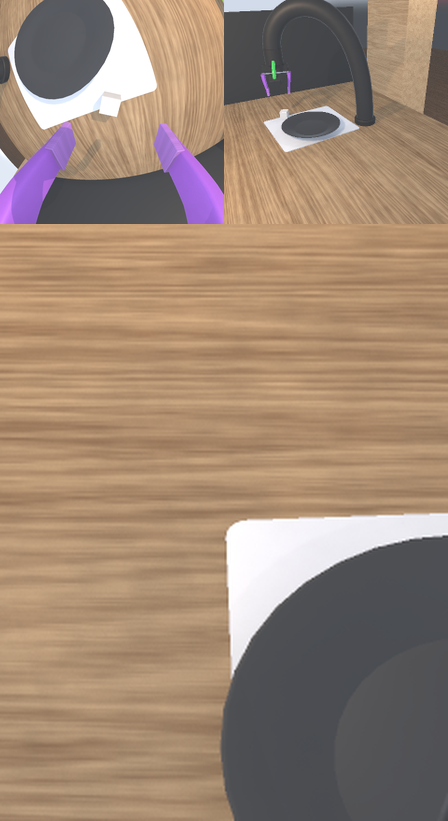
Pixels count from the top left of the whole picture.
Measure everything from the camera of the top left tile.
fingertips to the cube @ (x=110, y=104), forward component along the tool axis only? The remaining forward travel before the fingers are even with the cube @ (x=110, y=104) is 0.083 meters.
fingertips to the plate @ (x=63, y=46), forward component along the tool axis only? The remaining forward travel before the fingers are even with the plate @ (x=63, y=46) is 0.111 meters.
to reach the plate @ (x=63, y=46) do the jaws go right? No.
